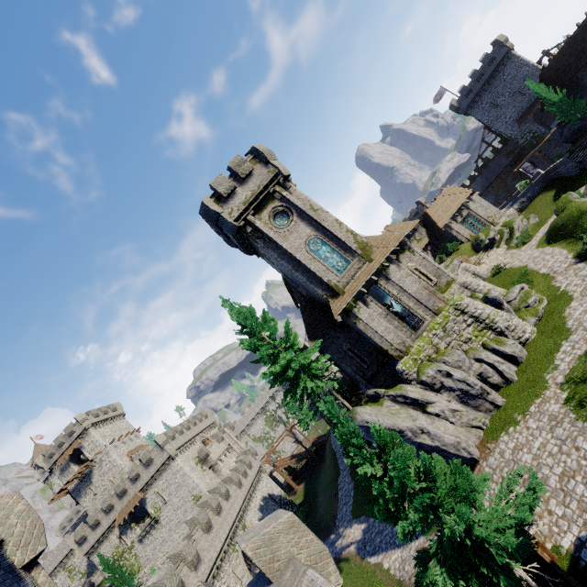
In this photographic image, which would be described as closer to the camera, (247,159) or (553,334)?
(553,334)

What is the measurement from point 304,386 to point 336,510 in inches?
880

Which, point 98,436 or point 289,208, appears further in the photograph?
point 98,436

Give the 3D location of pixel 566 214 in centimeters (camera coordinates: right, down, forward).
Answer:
(2282, -664, 2455)

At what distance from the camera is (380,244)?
2653 centimetres

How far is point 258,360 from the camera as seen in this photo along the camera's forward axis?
2145 centimetres

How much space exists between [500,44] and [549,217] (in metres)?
38.9

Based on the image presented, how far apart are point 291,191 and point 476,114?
52.8 meters

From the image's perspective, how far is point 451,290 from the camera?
24719 millimetres

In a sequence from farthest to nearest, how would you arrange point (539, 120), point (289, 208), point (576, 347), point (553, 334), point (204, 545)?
1. point (539, 120)
2. point (204, 545)
3. point (289, 208)
4. point (553, 334)
5. point (576, 347)

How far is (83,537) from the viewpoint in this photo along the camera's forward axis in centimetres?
4541

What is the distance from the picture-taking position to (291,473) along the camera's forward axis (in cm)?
5609

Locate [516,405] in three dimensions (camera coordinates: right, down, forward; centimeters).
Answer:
(1254, 631, 1648)

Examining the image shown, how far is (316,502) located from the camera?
3978cm

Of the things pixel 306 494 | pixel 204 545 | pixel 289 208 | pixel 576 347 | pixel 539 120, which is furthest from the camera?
pixel 539 120

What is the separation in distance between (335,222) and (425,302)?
367 inches

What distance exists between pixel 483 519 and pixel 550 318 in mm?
15402

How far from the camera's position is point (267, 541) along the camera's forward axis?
6719 mm

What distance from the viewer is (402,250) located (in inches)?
1022

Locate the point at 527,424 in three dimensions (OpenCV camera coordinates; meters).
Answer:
(12.06, 6.73, 15.11)

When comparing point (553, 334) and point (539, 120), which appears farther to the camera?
point (539, 120)

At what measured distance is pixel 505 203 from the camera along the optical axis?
49844 mm

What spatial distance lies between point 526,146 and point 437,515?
67000 millimetres
